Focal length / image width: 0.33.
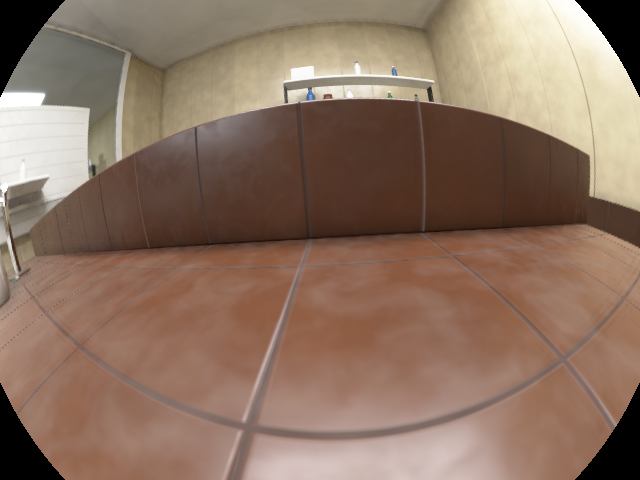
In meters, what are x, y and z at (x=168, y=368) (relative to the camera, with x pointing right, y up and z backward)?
(-0.078, -0.067, -0.075)

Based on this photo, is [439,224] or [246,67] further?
[246,67]

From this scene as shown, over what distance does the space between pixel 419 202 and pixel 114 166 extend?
1.753ft

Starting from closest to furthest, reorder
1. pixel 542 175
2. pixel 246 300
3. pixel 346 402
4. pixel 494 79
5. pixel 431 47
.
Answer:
pixel 346 402 → pixel 246 300 → pixel 542 175 → pixel 494 79 → pixel 431 47

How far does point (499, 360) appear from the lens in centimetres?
6.2

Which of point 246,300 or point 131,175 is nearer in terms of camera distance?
point 246,300

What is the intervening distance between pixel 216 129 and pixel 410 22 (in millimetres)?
2862

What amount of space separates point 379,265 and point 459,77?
2.254 m

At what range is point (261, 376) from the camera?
0.078 m

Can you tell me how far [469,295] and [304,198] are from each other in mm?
206

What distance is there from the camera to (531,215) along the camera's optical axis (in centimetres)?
23.5

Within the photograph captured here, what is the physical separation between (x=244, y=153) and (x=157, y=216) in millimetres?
190

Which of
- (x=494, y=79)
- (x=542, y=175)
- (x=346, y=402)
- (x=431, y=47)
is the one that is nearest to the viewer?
(x=346, y=402)

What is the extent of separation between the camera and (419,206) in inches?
9.83

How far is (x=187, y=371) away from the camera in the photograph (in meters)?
0.076

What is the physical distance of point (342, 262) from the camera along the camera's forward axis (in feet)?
0.643

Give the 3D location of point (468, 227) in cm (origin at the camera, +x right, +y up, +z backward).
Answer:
(21.4, 1.8, -25.2)

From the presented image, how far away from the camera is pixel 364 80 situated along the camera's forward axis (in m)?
1.464

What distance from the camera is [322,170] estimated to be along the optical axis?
24.5 centimetres

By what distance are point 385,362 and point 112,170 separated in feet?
1.665

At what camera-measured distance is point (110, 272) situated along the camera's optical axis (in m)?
0.197

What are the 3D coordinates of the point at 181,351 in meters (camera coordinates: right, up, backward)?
(-0.077, -0.062, -0.089)
